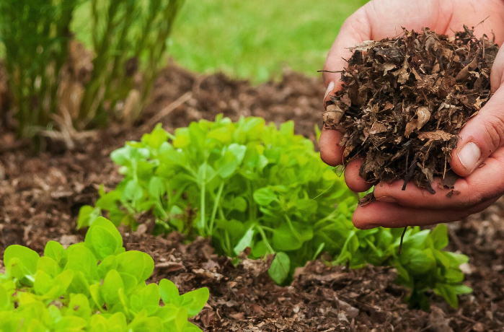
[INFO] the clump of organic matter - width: 0.096 m
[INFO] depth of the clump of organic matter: 0.492 m
